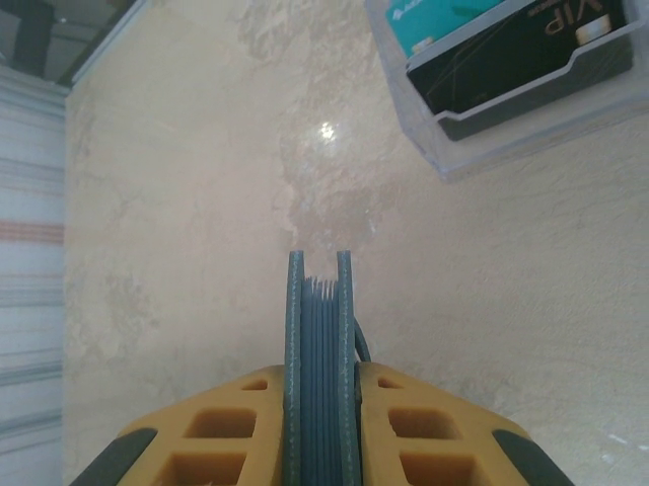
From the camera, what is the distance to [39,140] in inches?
27.06

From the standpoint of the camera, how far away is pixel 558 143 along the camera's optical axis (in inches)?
7.95

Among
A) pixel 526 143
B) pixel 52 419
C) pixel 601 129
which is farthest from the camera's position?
pixel 52 419

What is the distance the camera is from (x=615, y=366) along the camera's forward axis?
180 mm

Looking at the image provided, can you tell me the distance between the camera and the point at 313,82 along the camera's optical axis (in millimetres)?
314

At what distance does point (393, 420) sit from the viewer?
71 mm

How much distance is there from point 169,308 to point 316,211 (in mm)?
217

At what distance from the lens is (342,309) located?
0.277ft

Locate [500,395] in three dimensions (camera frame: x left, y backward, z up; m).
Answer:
(-0.094, -0.210, -0.082)

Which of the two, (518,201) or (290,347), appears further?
(518,201)

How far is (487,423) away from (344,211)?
8.89 inches

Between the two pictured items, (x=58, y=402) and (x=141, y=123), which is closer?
(x=141, y=123)

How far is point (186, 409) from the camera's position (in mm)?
70

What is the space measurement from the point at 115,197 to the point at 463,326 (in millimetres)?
475

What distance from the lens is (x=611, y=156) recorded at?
187mm

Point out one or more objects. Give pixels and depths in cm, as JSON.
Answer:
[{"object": "cards", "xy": [323, 314], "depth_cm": 8.7}, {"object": "teal card", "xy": [436, 25], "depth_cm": 19.8}, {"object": "table", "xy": [183, 253], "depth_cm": 41.1}, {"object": "black card", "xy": [507, 61], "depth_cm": 18.1}]

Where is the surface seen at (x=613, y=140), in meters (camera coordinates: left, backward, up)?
(-0.138, -0.187, 0.048)

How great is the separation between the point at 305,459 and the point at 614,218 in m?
0.185
